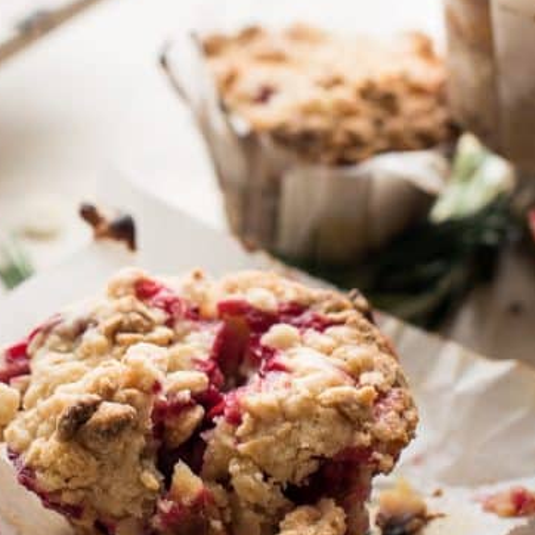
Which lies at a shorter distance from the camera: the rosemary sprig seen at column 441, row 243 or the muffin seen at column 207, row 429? The muffin, I think.
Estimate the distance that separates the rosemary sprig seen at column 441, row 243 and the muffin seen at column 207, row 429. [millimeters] About 120 millimeters, straight-line.
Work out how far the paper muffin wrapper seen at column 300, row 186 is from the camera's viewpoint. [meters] Roughly 0.565 meters.
